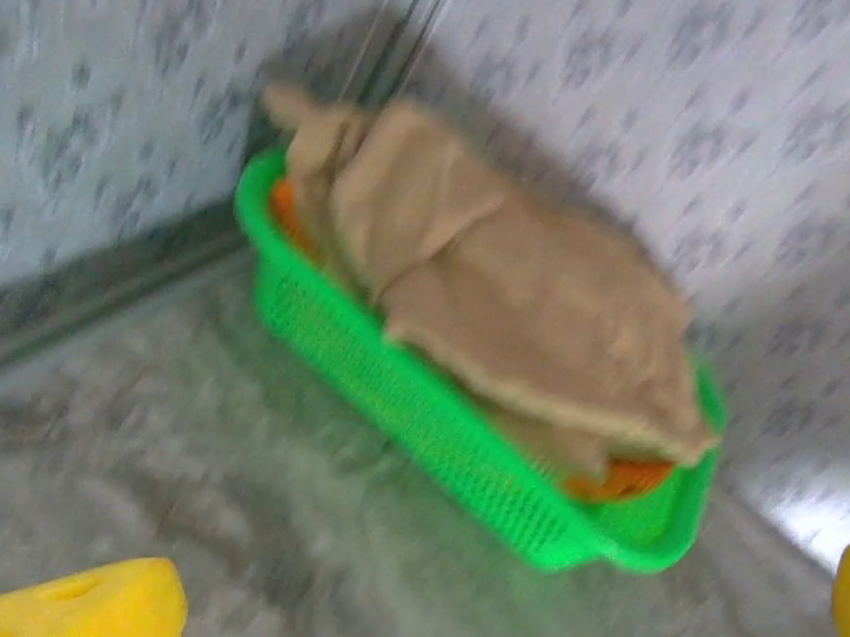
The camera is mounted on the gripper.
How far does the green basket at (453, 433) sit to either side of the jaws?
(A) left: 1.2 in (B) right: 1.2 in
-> (A)
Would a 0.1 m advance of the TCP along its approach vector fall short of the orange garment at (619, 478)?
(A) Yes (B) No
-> (A)
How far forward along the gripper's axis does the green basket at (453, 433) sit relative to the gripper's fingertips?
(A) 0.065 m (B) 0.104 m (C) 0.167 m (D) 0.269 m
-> (D)
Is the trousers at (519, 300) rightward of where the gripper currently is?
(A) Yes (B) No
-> (A)
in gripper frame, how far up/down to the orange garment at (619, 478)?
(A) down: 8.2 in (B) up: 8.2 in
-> (A)
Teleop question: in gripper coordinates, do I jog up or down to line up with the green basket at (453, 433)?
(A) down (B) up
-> (A)
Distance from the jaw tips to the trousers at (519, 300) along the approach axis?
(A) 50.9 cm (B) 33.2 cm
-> (B)
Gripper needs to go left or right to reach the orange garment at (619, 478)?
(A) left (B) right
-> (B)
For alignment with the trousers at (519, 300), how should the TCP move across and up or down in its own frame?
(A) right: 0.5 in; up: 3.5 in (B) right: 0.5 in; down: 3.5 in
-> (B)
